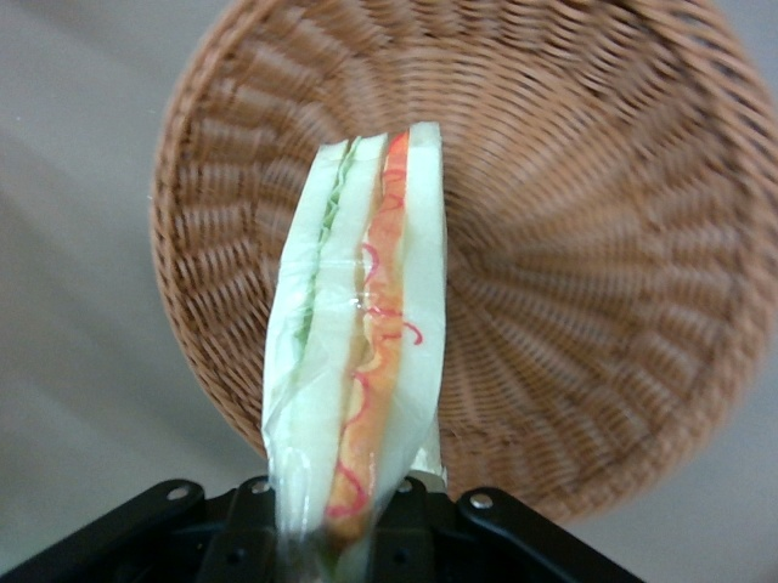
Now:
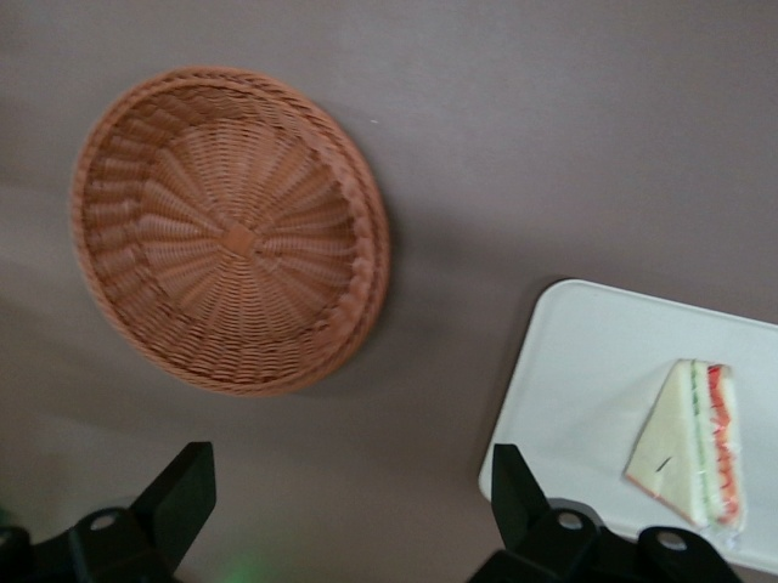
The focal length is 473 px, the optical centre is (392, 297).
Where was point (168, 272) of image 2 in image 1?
hidden
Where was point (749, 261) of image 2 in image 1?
out of view
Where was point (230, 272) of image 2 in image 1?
hidden
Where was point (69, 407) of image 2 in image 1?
[65, 388]
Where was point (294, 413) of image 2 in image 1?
hidden
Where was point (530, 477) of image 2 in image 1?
on the gripper
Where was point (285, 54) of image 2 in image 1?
out of view
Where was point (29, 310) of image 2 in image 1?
[49, 238]
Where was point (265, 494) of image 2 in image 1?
out of view
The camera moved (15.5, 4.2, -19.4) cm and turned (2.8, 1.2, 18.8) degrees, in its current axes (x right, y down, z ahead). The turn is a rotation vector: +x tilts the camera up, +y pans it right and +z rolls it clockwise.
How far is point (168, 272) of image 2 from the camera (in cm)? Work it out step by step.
Same point in image 1: hidden, so can't triangulate
Depth by eye ≈ 47.5 cm
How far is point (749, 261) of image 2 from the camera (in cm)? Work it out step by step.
Same point in image 1: out of view, so can't triangulate
Depth by eye ≈ 41.8 cm
